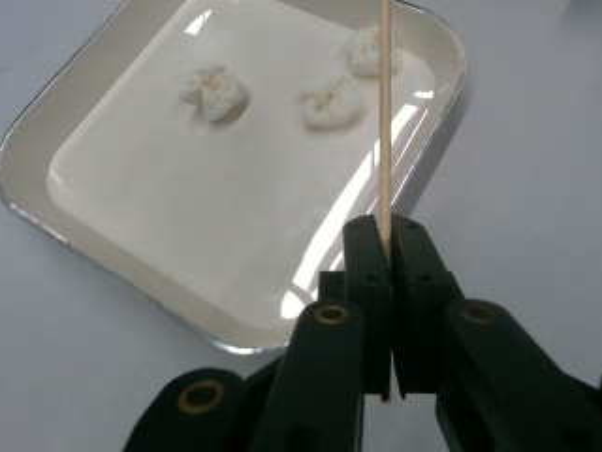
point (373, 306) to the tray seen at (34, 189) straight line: 16 cm
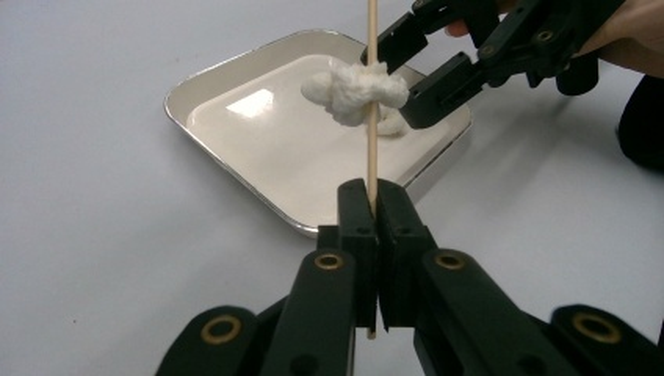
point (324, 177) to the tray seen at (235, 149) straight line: 6 cm
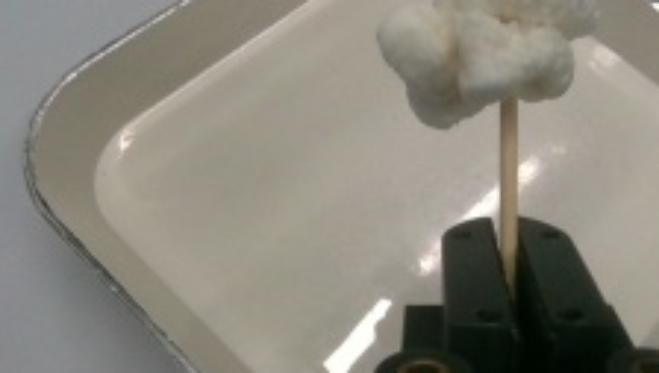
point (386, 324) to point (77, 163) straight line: 8 cm
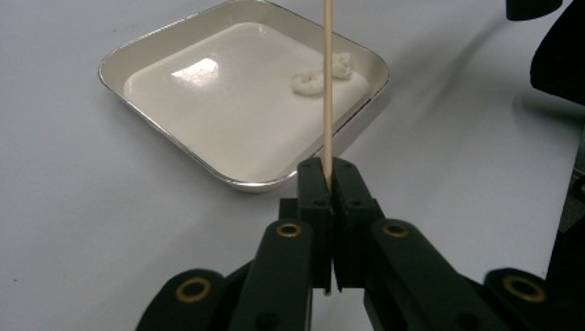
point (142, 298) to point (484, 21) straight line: 38 cm
